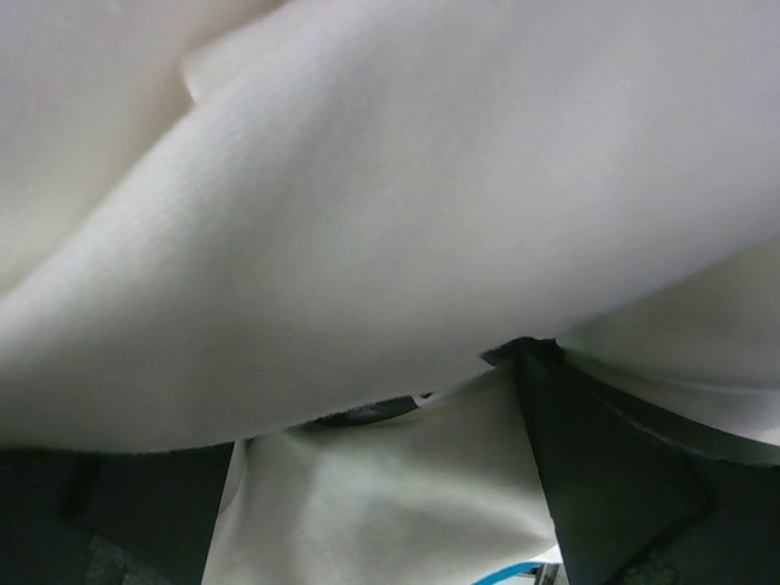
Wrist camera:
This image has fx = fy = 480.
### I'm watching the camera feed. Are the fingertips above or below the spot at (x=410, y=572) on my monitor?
The fingertips appear above the spot at (x=410, y=572) in the photo.

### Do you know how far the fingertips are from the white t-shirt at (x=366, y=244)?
The white t-shirt at (x=366, y=244) is located 7.7 centimeters from the end effector's fingertips.

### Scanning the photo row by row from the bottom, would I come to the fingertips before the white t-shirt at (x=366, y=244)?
Yes.

